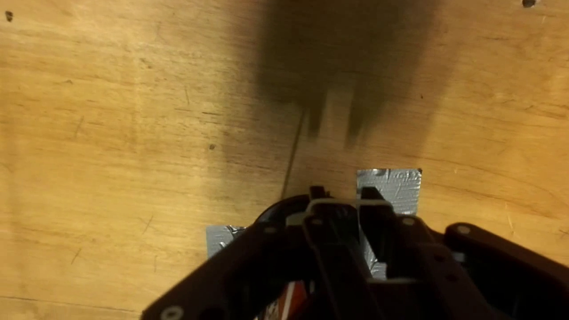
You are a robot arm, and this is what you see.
<question>Camera distance of pixel <476, 108>?</question>
<answer>About 8.8 inches</answer>
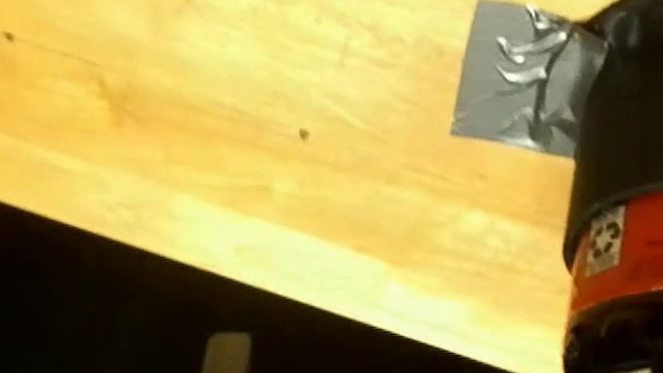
<question>Camera distance of pixel <636, 366>?</question>
<answer>About 8.7 inches</answer>
